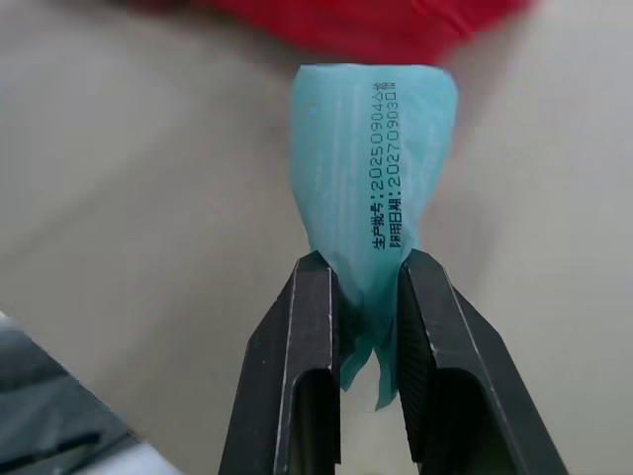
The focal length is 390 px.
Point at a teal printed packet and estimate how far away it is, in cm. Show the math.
Position in the image: (374, 140)
Edge pixels: (365, 364), (375, 65)
Size in pixels = sqrt((375 - 365)^2 + (364 - 65)^2) = 299 px
Real size: about 7.3 cm
Depth = focal length * real size / size in pixels = 390 * 7.3 / 299 = 9.5 cm
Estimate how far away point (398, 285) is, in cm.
7.9
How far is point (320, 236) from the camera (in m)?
0.084
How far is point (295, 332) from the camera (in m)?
0.064
